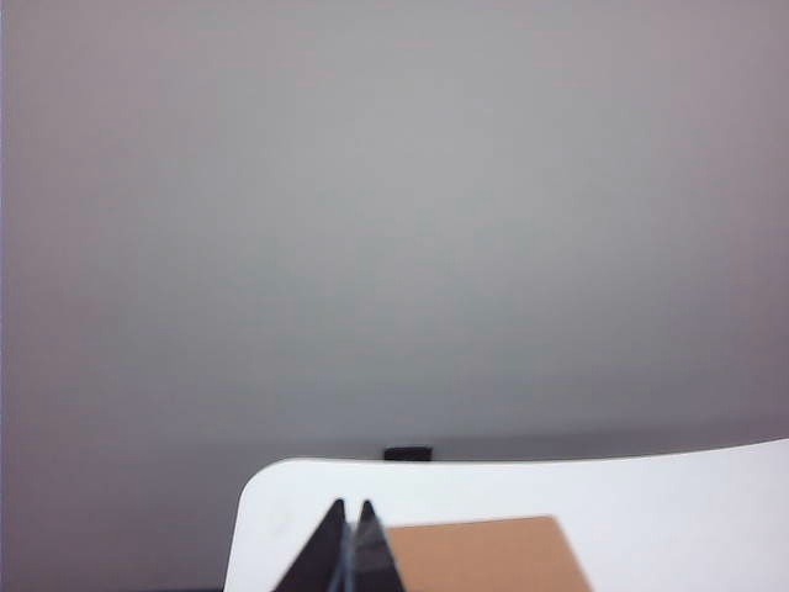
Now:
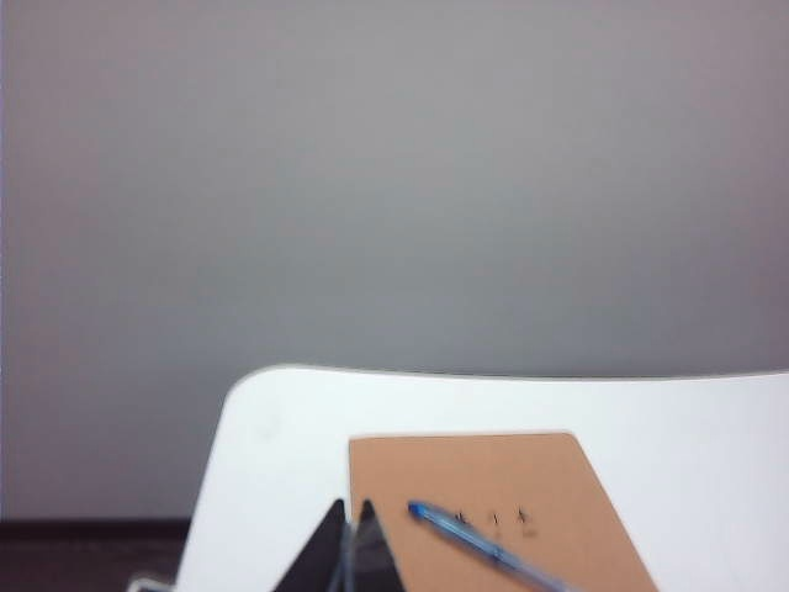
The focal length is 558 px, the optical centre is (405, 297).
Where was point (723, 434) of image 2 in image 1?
[689, 512]
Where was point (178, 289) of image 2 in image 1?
[189, 371]
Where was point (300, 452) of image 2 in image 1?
hidden
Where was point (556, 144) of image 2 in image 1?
[534, 232]
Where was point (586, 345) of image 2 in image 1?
[574, 410]
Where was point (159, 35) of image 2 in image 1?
[176, 152]
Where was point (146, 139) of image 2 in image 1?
[162, 241]
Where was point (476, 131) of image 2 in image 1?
[461, 223]
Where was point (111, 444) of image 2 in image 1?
[123, 519]
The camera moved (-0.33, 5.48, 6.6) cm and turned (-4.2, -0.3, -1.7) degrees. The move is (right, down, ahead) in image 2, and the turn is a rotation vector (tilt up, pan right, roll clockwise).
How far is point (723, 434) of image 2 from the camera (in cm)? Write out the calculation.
Same point in image 1: (689, 512)
Lens distortion: small
Corrected for the turn = (689, 512) rotated by (4.2, 0.3, 1.7) degrees = (680, 475)
Shift in x = 680 - 723 = -43 px
Pixels from centre = 680 - 405 = 275 px
Depth = (focal length * move right - pixels from centre * move ahead) / shift = (558 * (-0.33) - 275 * 6.6) / (-43) = (-184.14 - 1815) / (-43) = -1999.14 / (-43) = 46.5 cm
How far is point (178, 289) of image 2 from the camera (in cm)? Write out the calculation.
Same point in image 1: (189, 371)
Lens distortion: small
Corrected for the turn = (189, 371) rotated by (4.2, 0.3, 1.7) degrees = (192, 323)
Shift in y = 323 - 289 = 34 px
Pixels from centre = 323 - 297 = 26 px
Depth = (focal length * move down - pixels from centre * move ahead) / shift = (558 * 5.48 - 26 * 6.6) / 34 = (3057.84 - 171.6) / 34 = 2886.24 / 34 = 84.9 cm
